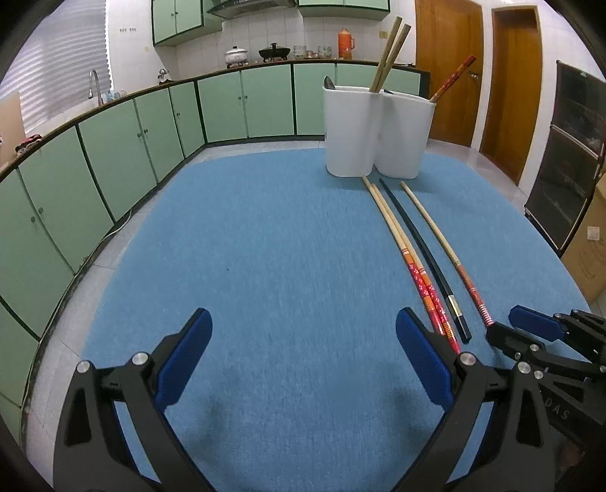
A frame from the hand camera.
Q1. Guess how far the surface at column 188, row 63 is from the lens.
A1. 184.3 centimeters

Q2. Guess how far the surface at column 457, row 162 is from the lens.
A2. 38.1 centimeters

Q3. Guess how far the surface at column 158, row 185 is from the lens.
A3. 151.3 centimeters

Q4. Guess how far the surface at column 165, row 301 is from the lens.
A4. 17.0 centimeters

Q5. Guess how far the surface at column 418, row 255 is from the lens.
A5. 19.8 centimeters

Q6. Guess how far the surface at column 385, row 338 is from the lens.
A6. 14.3 centimeters

